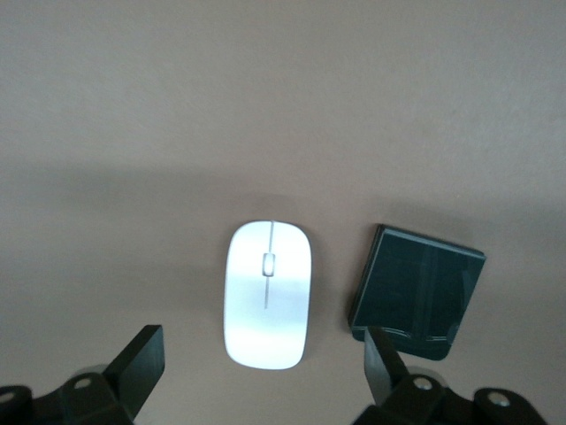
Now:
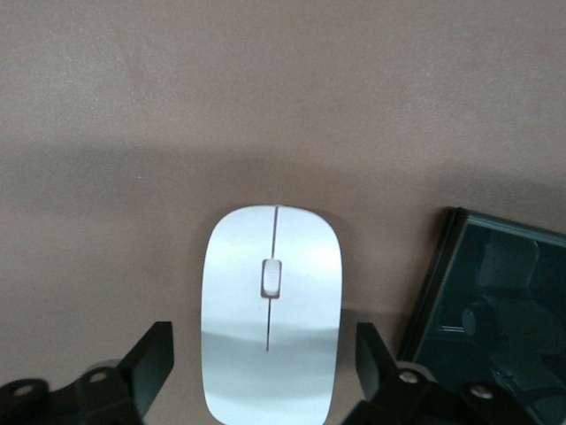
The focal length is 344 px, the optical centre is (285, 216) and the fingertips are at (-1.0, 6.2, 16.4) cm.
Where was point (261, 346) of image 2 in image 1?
[262, 305]
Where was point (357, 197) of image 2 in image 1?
[321, 216]
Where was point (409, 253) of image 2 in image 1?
[353, 252]
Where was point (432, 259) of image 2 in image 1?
[367, 256]
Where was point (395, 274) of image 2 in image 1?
[345, 265]
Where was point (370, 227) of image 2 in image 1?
[329, 235]
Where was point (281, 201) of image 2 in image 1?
[275, 218]
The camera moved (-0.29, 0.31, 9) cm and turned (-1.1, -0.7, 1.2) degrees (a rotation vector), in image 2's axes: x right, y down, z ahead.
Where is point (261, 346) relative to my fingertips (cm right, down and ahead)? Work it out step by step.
In image 1: (262, 305)
Lens distortion: small
With the camera's turn undone = (262, 305) rotated by (1.1, 0.7, -1.2) degrees = (268, 298)
Disparity in y = 298 − 346 = -48 px
Pixels from centre = 298 − 216 = 82 px
Depth = (focal length × move down − pixels from centre × move ahead) / disparity = (344 × 0.31 − 82 × 9) / (-48) = (106.64 − 738) / (-48) = -631.36 / (-48) = 13.2 cm
Right of the camera = (x − centre x) × depth / focal length = (261 − 285) × 13.2 / 344 = -0.9 cm
Down from the camera = (y − centre y) × depth / focal length = (346 − 216) × 13.2 / 344 = 5.0 cm
From the fingertips = (right, down, depth) − fingertips = (-0.9, 5.0, 13.2) − (-1.0, 6.2, 16.4) = (0.1, -1.2, -3.2) cm
If I closed now, would that point be between the fingertips? maybe
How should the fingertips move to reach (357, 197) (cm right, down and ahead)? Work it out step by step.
In image 1: (321, 216)
Lens distortion: small
With the camera's turn undone = (321, 216) rotated by (1.1, 0.7, -1.2) degrees = (325, 209)
Disparity in x = 325 − 357 = -32 px
Pixels from centre = 325 − 285 = 40 px
Depth = (focal length × move right − pixels from centre × move ahead) / disparity = (344 × (-0.29) − 40 × 9) / (-32) = (-99.76 − 360) / (-32) = -459.76 / (-32) = 14.4 cm
Right of the camera = (x − centre x) × depth / focal length = (357 − 285) × 14.4 / 344 = 3.0 cm
Down from the camera = (y − centre y) × depth / focal length = (197 − 216) × 14.4 / 344 = -0.8 cm
From the fingertips = (right, down, depth) − fingertips = (3.0, -0.8, 14.4) − (-1.0, 6.2, 16.4) = (4.0, -7.0, -2.0) cm
If I closed now, would that point be between the fingertips? no
